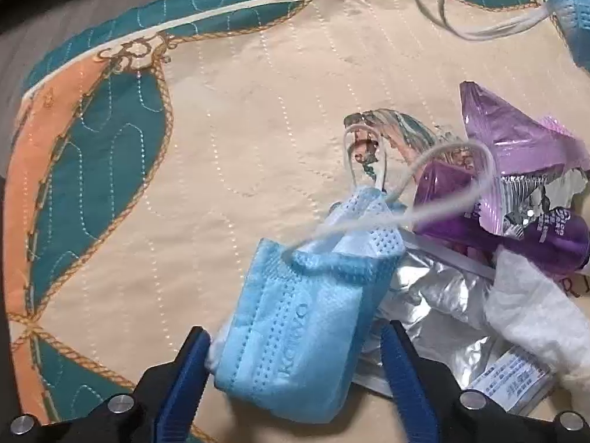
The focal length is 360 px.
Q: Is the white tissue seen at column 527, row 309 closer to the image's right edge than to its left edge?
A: yes
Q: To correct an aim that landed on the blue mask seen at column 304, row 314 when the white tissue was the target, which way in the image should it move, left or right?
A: right
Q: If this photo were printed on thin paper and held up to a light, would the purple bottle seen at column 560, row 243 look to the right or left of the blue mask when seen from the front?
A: right
